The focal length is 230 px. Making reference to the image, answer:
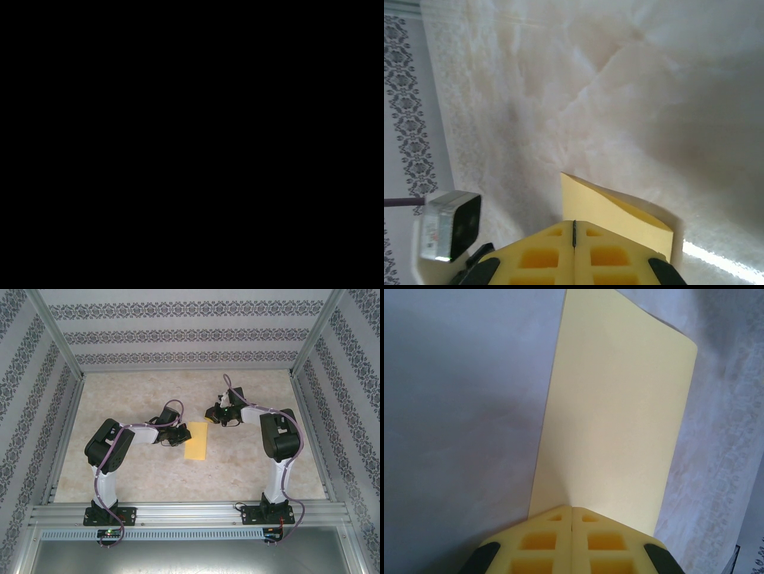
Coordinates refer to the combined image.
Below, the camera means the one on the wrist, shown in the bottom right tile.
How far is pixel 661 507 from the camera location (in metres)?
0.162

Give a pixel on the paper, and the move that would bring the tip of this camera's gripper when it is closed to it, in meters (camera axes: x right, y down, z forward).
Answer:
(615, 419), offset (0.019, -0.040, 0.008)

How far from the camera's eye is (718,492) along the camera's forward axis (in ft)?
0.897

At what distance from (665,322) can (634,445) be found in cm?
6.1

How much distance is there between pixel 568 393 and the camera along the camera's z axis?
80 mm

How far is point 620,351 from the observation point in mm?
93

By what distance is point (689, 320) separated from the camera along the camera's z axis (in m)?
0.126

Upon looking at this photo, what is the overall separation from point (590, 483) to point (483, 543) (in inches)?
1.95

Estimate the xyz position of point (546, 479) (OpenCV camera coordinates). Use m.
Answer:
(-0.008, 0.016, 0.082)

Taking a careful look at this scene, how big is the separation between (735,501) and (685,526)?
0.732 feet

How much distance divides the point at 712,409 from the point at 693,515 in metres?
0.105

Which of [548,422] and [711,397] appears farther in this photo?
[711,397]

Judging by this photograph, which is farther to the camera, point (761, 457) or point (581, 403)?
point (761, 457)

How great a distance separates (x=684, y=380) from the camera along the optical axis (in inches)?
5.50

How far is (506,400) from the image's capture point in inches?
2.56

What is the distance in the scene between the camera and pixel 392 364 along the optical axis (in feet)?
0.153

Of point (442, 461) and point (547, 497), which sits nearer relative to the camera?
point (442, 461)

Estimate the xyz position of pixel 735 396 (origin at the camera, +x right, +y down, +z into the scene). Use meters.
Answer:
(0.163, -0.036, 0.227)
